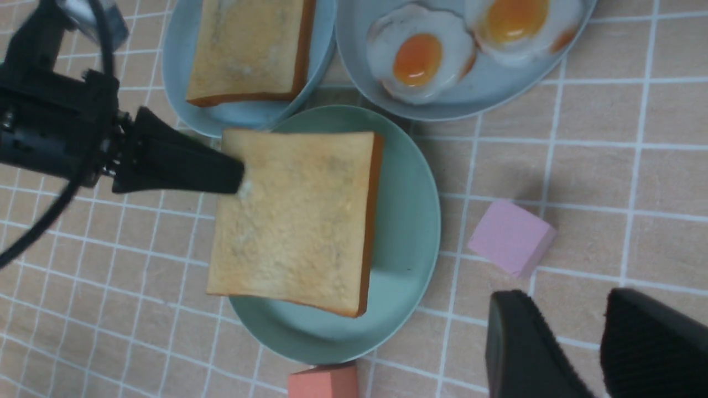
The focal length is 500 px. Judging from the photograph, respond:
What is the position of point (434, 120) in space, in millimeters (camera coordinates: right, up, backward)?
(47, 58, -335)

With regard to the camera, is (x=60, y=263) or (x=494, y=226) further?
(x=60, y=263)

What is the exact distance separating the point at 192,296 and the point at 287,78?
20.1cm

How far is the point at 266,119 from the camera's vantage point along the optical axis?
1.391ft

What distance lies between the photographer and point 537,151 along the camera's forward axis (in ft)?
1.045

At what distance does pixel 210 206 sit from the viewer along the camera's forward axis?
439 millimetres

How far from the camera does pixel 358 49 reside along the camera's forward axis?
0.384 m

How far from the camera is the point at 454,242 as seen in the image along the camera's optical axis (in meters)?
0.334

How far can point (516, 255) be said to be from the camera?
11.08 inches

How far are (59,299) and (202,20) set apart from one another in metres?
0.314

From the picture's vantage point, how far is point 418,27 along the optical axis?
1.188 ft

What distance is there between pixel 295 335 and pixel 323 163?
13.5 centimetres

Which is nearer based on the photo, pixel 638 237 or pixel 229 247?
pixel 638 237

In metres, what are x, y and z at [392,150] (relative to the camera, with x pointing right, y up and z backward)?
(0.020, 0.041, -0.359)

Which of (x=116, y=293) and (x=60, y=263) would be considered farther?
(x=60, y=263)

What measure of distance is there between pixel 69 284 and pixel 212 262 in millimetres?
251

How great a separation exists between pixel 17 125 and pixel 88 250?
24.9cm

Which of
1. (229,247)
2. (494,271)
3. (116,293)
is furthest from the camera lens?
(116,293)

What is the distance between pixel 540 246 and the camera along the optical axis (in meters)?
0.283

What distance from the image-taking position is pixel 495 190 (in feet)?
1.071

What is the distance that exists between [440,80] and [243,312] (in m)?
0.225

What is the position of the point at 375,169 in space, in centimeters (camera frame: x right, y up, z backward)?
(0.7, 2.4, -31.7)

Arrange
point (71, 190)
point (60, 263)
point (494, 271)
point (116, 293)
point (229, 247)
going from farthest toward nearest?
point (60, 263), point (116, 293), point (229, 247), point (494, 271), point (71, 190)
